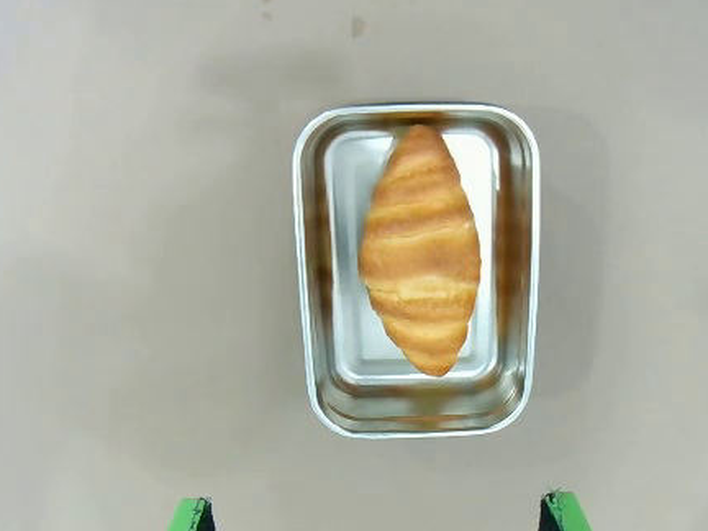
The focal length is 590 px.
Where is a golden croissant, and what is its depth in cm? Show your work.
Pixel: (420, 254)
Opposite edges: (404, 352), (442, 137)
Size in the image = sqrt((442 - 404)^2 + (352 - 137)^2) = 218 px
Real size: about 12.5 cm
Distance = focal length * real size / size in the image = 590 * 12.5 / 218 = 33.8 cm
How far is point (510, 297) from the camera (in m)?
0.35
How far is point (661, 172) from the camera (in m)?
0.33
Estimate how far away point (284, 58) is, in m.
0.32
